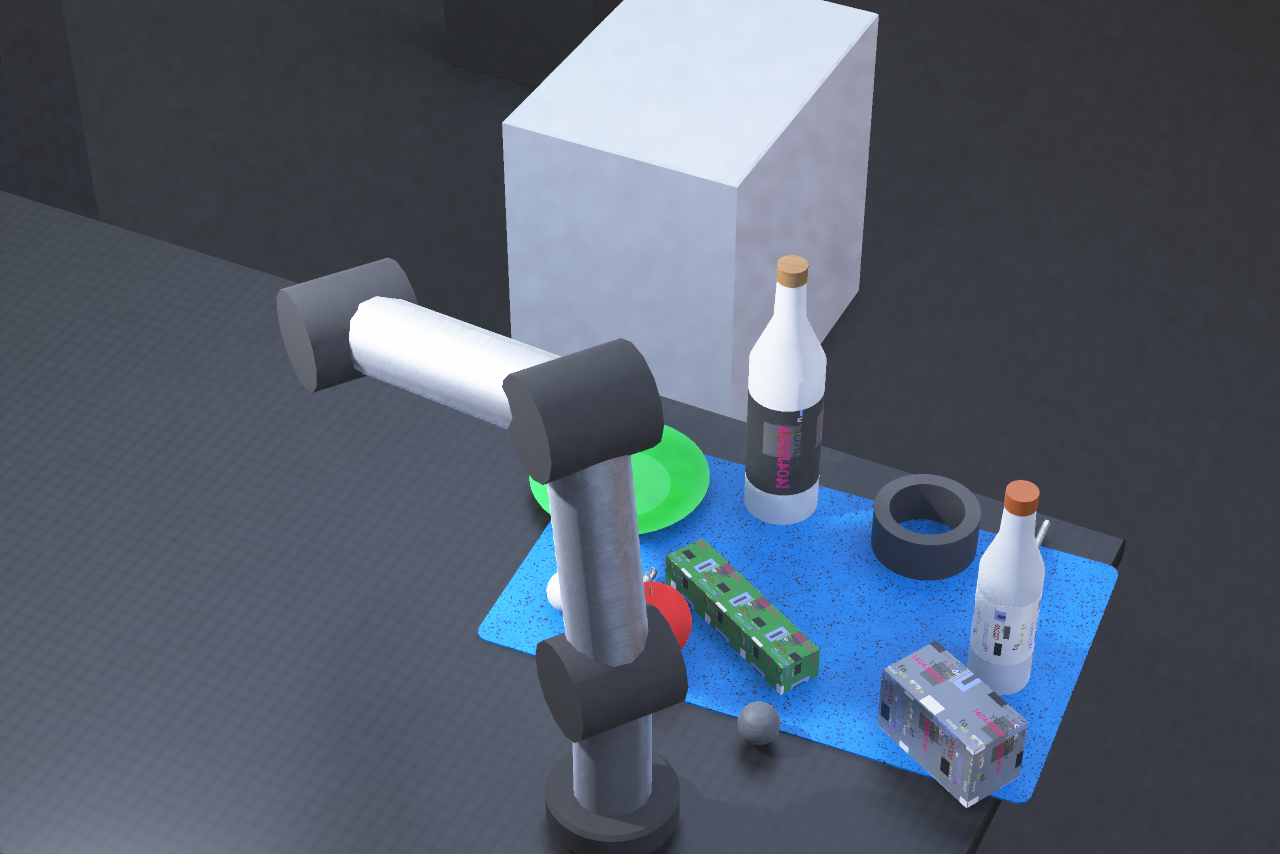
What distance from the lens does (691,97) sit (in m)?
3.722

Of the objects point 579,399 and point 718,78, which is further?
point 718,78

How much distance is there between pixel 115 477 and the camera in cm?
252.6

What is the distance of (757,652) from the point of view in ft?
7.508

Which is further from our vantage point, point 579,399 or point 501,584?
point 501,584

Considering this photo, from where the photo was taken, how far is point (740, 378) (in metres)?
3.813

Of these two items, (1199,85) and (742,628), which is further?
(1199,85)

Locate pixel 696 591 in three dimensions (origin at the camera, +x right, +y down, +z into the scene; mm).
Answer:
(55, 160, 2350)

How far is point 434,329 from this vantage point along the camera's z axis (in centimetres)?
198.8

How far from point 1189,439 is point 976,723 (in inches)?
76.10

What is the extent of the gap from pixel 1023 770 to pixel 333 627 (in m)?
0.677

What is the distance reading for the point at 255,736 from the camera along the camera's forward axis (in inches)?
88.37

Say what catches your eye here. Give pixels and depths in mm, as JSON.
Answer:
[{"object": "box", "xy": [742, 616], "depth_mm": 2311}]

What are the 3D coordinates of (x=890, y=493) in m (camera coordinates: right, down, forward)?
(0.252, 0.067, 2.430)

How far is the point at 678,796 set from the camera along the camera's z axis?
7.042 feet

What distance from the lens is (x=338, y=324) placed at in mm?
2026

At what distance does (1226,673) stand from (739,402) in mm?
862

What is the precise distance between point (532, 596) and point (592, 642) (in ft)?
1.282
